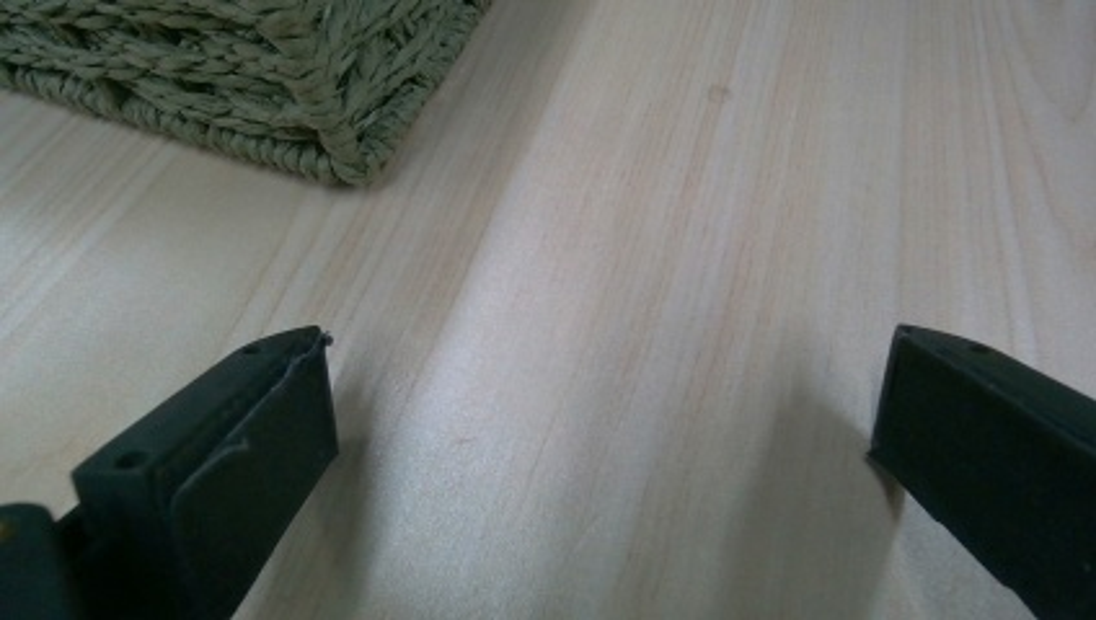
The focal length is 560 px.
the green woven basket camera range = 0.10 metres
